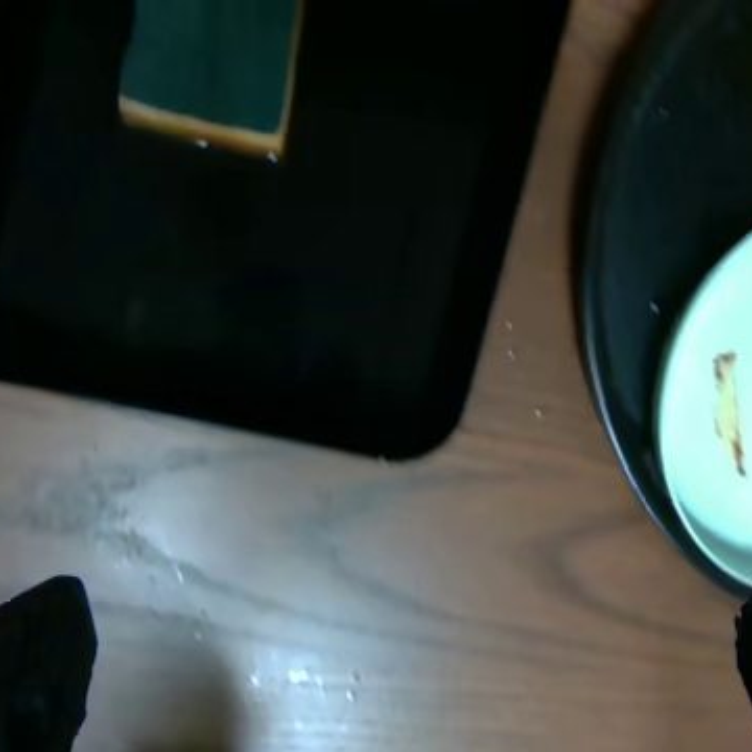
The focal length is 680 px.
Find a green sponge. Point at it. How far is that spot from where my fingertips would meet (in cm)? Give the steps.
Where the fingertips would meet: pixel (410, 618), depth ≈ 9.5 cm
Green sponge: pixel (209, 59), depth ≈ 23.1 cm
Forward = object depth − fingertip depth = 23.1 − 9.5 = 13.6 cm
Right of the fingertips ≈ -7.0 cm
Down from the fingertips ≈ -14.3 cm
Distance = √(forward² + right² + down²) = √(13.6² + (-7.0)² + (-14.3)²) = 20.9 cm
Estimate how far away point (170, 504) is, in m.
0.270
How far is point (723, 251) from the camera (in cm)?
31.2
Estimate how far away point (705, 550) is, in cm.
31.2
